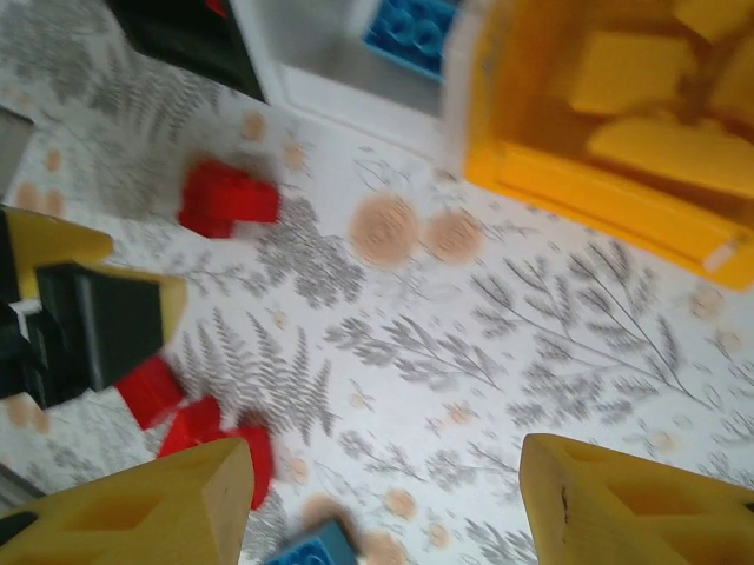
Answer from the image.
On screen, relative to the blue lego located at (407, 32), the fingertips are lower.
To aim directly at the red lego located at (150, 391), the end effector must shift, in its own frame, down.
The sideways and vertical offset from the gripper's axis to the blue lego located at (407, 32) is 14 mm to the right and 88 mm up.
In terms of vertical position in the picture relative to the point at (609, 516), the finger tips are further up.
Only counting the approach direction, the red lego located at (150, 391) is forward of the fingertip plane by 198 mm.
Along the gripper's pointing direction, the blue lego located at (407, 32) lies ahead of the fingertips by 191 mm.
